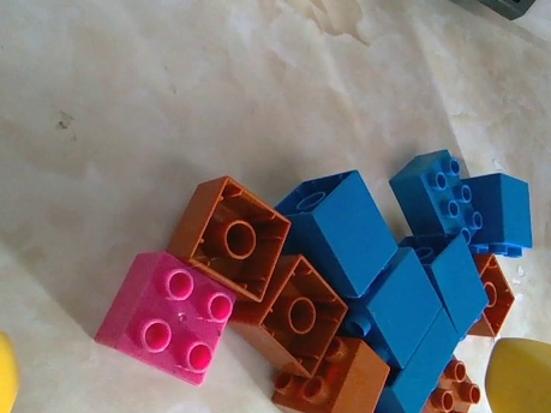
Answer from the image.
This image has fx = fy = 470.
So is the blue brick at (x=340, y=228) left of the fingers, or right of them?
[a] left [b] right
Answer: [b]
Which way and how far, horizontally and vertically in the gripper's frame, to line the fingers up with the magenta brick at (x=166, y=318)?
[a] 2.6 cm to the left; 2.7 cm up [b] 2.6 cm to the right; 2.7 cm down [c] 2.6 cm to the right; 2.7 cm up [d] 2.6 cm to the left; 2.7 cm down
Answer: [d]
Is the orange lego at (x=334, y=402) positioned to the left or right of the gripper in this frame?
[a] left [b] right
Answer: [b]
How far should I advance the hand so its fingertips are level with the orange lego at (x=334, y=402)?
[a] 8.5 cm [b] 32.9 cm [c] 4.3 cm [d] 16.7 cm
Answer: [c]
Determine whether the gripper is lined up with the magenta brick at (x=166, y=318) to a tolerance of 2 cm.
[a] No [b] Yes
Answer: [a]
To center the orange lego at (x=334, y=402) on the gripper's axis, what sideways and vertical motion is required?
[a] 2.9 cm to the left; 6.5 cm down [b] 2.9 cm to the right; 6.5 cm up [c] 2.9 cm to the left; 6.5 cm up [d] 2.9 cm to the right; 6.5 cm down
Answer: [d]
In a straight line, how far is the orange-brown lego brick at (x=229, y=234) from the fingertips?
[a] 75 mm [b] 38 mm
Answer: [a]
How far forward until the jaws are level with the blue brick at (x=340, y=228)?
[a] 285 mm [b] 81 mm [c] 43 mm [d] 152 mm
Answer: [b]
